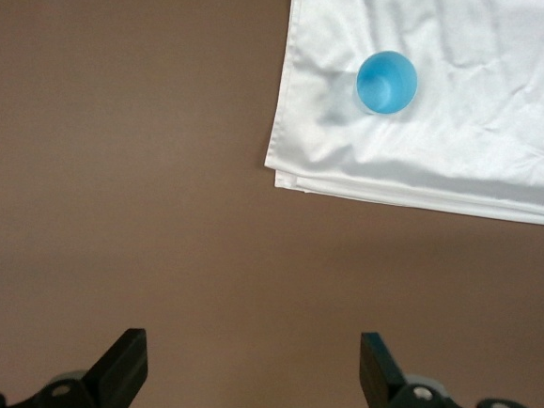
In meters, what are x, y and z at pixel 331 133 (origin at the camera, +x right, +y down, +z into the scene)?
(0.086, -0.102, 0.530)

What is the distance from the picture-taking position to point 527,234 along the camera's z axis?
21.25 inches

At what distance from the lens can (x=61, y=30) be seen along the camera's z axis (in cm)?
53.5

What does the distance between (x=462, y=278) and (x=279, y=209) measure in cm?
30.2

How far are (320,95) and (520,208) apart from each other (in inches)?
13.29

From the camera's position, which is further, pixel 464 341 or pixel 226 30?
pixel 464 341

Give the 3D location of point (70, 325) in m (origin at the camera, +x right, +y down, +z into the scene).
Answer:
(-0.327, 0.198, 0.590)

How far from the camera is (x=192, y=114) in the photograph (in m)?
0.54

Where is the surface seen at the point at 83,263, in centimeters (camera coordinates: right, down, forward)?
(-29.9, 9.5, 57.6)

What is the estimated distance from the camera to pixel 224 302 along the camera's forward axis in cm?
57.4

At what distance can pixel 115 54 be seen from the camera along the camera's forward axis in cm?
53.6

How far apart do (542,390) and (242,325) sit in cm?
49.2

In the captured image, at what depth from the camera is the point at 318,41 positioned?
519mm

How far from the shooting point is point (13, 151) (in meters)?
0.56

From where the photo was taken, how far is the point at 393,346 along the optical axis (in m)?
0.57

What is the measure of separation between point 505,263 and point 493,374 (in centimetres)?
18.3

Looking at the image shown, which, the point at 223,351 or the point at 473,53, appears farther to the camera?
the point at 223,351

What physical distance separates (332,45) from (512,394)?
61.4cm

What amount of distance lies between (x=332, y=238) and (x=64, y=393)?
47.6 centimetres

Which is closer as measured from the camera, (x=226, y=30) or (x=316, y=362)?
(x=226, y=30)

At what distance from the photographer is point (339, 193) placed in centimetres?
54.1
